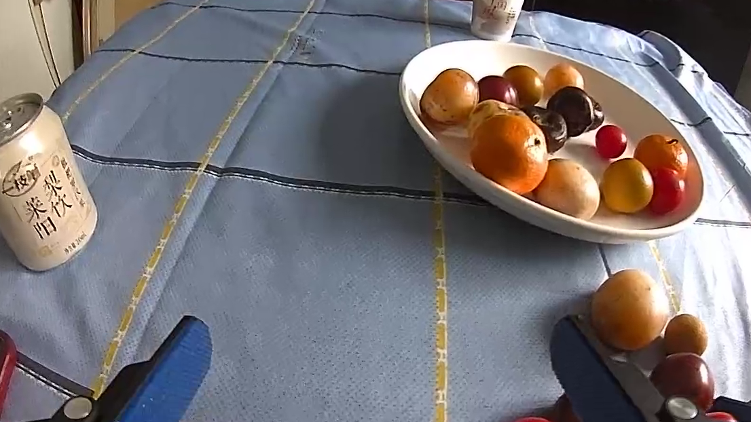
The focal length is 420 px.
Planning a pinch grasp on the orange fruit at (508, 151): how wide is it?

4.7 cm.

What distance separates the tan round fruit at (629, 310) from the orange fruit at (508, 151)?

10.6 cm.

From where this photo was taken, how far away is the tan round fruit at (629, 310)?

17.9 cm.

